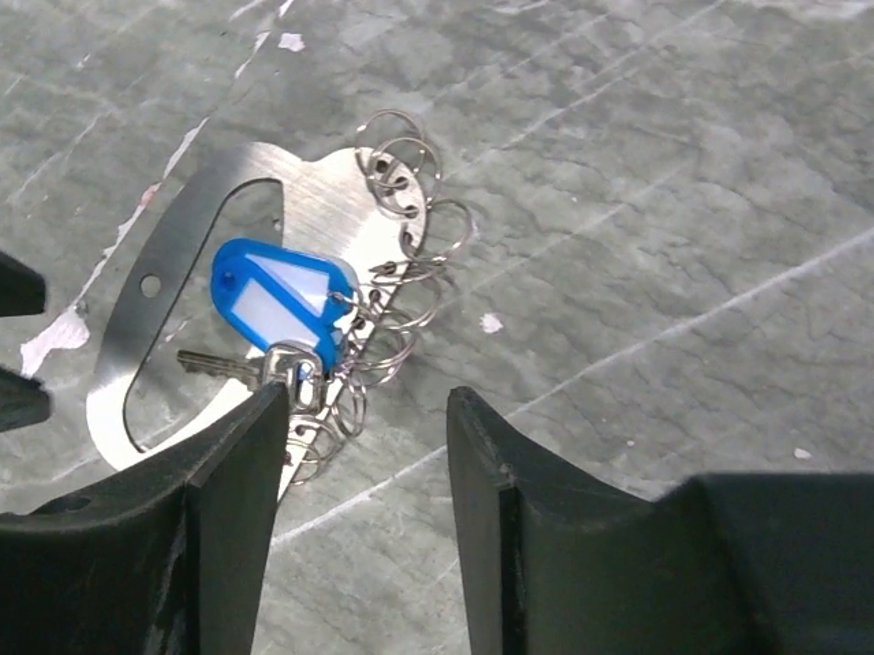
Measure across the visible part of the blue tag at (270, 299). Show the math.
Actual span ≈ 4.3 cm
Edge pixels: (211, 284), (339, 318)
Span in pixels = √((339 − 211)² + (318 − 284)²) = 132 px
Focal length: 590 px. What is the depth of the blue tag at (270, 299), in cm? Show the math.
Distance from the camera = focal length × actual span ÷ span in pixels = 590 × 4.3 ÷ 132 = 19.2 cm
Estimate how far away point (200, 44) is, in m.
0.20
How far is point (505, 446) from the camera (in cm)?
9.9
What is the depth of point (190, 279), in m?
0.20
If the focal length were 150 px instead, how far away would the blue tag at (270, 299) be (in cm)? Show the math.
Distance from the camera = focal length × actual span ÷ span in pixels = 150 × 4.3 ÷ 132 = 4.9 cm
